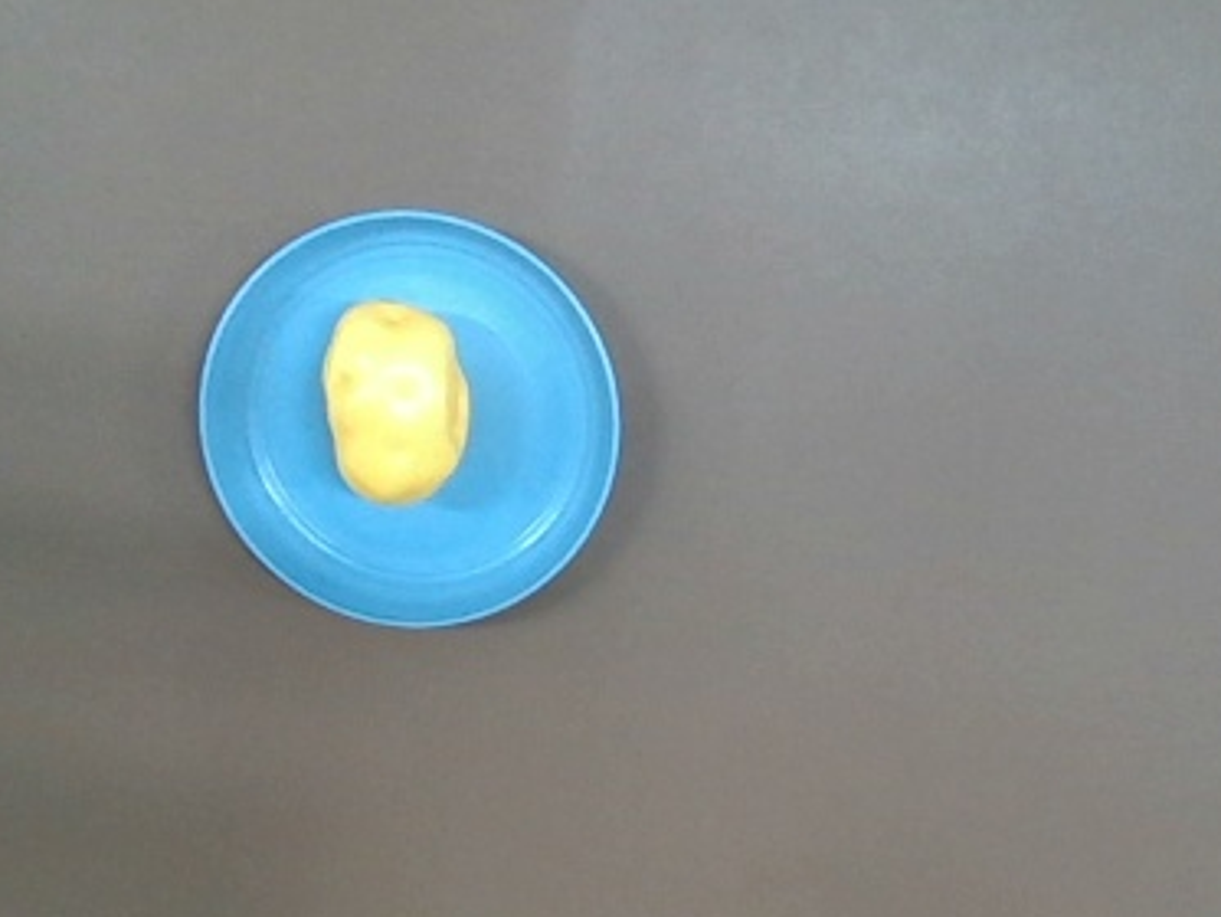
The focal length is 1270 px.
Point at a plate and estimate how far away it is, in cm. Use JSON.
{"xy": [456, 558], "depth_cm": 62.2}
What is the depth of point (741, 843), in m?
0.665
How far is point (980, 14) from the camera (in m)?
0.574
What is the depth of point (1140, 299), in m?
0.603
